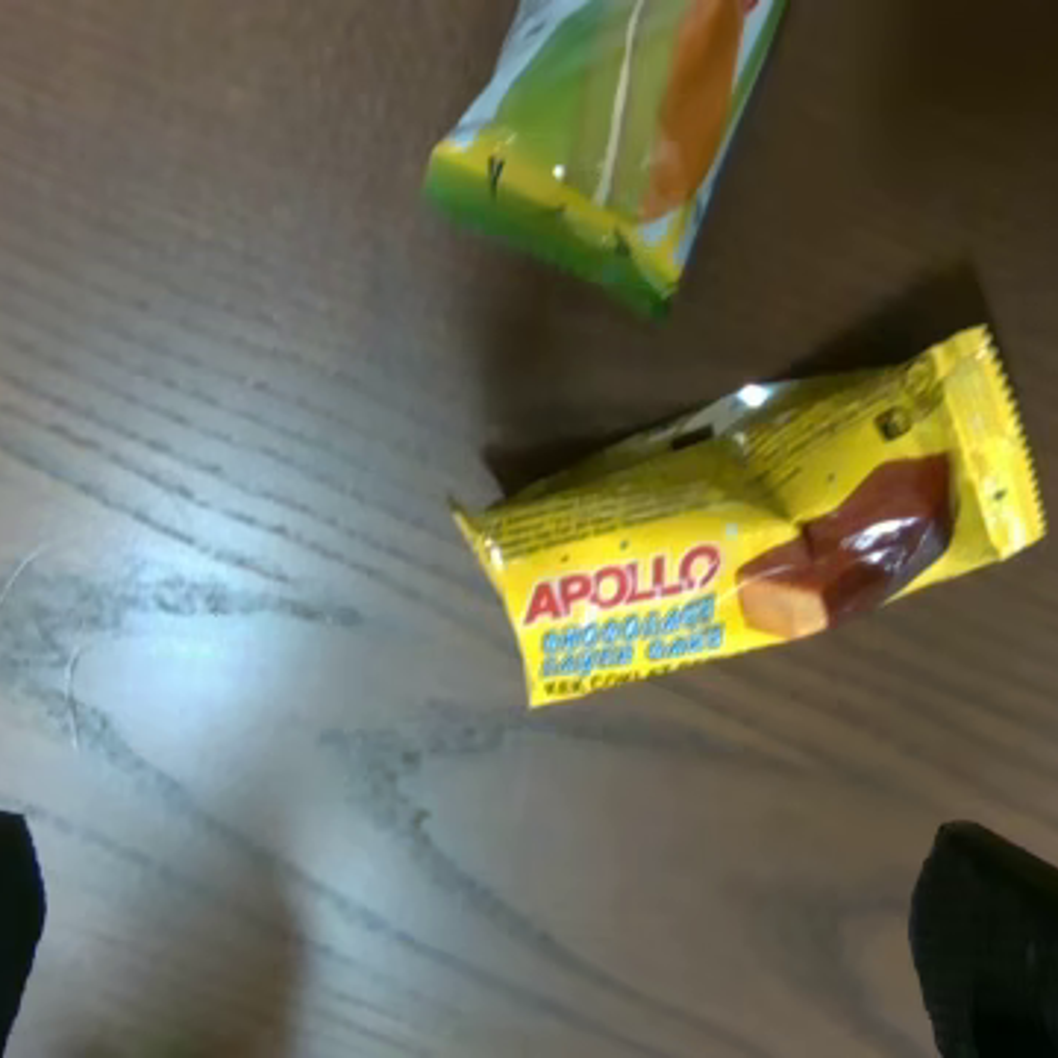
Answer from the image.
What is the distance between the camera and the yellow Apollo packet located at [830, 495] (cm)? about 18.2 cm
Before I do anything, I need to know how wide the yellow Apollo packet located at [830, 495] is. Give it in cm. about 5.0 cm
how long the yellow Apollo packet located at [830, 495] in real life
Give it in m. about 0.106 m
